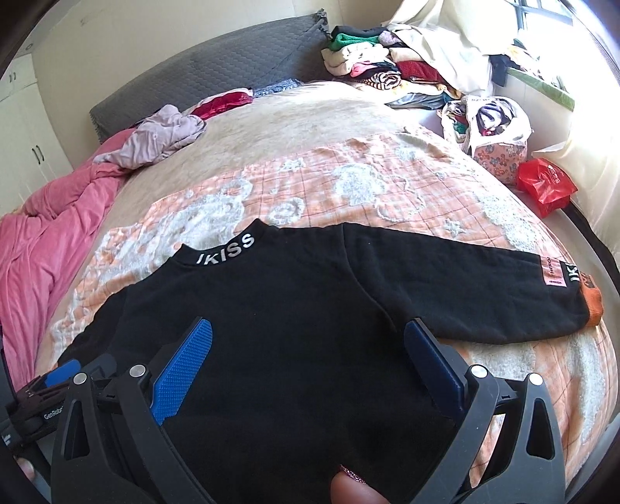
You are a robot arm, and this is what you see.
1. what is distance of pixel (386, 57) to the camera
Answer in m. Leave out the unit.
1.040
2. From where the camera stands, is pixel (264, 53) or pixel (508, 216) closer?
pixel (508, 216)
3. Of pixel (214, 217) and pixel (440, 118), which is a longer way from the camera?
pixel (440, 118)
4. Which sits further from the lens, pixel (291, 392) or pixel (298, 112)?
pixel (298, 112)
5. Roughly how far is pixel (298, 112) from pixel (291, 392) in the actual scene, in m? Leave out the unit.
0.924
6. How far from pixel (386, 57) is pixel (214, 217), in m? Leave out the unit.
1.475
7. If you measured straight from pixel (440, 118) to pixel (508, 216) with a ruler, what would you get, in m? Leave out the unit.
1.242
